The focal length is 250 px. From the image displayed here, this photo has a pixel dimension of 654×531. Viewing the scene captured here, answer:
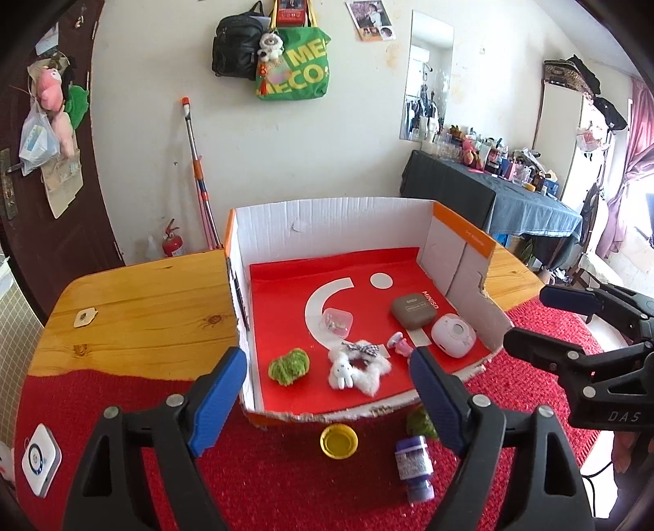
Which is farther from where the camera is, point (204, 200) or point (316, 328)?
point (204, 200)

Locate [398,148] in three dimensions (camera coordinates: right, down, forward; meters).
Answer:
(0.402, -0.718, 1.163)

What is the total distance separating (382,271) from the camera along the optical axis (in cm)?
35.2

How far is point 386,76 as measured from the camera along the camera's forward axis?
2.944 feet

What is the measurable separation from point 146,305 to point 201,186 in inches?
37.13

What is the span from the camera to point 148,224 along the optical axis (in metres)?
1.138

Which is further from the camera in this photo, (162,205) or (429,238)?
(162,205)

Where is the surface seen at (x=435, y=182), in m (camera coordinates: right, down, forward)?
(0.527, -0.467, 1.029)

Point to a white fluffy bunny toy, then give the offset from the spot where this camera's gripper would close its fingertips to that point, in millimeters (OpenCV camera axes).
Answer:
[360, 367], offset (33, 45, 85)

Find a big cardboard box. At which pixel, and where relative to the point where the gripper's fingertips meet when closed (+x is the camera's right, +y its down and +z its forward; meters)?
(327, 216), offset (0.004, -0.115, 0.172)

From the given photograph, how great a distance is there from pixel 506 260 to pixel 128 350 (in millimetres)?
659

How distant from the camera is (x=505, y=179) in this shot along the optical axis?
1017 millimetres

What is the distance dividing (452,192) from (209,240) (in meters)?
1.241

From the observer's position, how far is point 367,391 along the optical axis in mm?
198

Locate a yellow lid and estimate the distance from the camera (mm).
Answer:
(339, 440), 174 mm

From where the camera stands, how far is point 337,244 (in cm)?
32.8

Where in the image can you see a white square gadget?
(39, 459)

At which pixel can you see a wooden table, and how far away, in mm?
(143, 310), 276 mm

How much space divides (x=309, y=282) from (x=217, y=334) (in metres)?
0.135

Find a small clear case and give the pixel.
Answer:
(335,321)

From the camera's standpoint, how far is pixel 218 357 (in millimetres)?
238

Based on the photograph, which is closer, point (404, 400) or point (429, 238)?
point (404, 400)

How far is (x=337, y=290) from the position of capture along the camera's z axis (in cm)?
31.9
